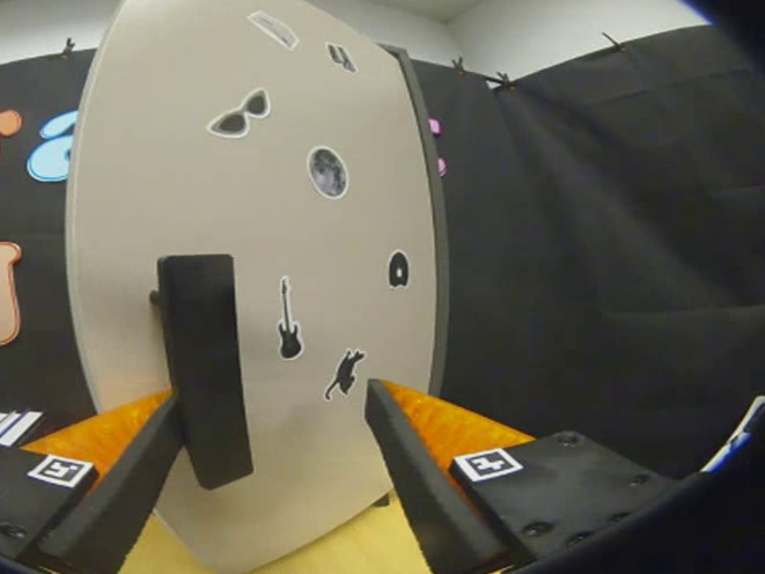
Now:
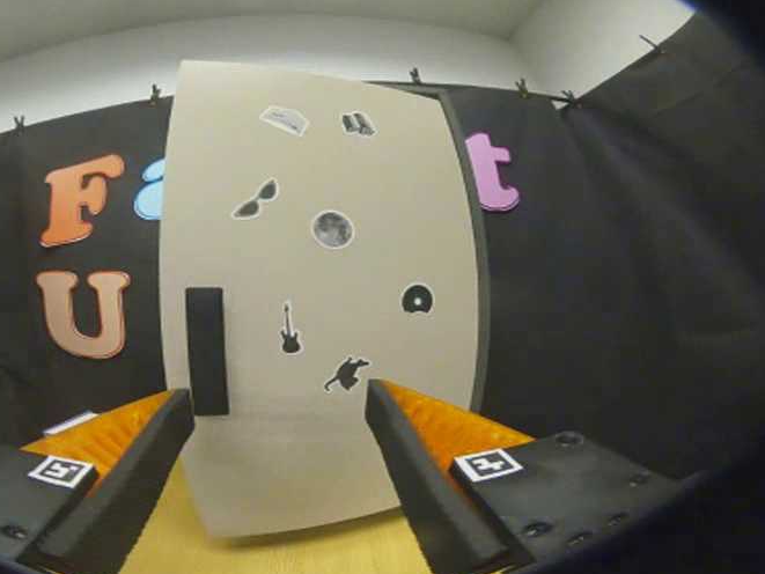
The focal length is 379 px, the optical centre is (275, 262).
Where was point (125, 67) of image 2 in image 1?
[45, 24]
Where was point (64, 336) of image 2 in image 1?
out of view
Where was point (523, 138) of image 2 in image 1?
[455, 112]
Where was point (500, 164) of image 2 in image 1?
[430, 135]
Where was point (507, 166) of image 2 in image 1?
[438, 137]
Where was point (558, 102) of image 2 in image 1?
[492, 82]
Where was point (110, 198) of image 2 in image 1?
[2, 158]
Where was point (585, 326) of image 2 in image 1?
[511, 301]
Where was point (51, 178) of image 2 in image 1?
out of view
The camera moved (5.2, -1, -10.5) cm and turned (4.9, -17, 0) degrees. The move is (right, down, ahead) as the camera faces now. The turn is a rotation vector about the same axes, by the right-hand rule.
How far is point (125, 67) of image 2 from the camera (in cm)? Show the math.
In image 1: (45, 24)
Lens distortion: too large to triangulate
Depth by eye ≈ 145.5 cm
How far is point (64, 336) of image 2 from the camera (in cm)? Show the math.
In image 1: out of view, so can't triangulate
Depth by eye ≈ 92.7 cm
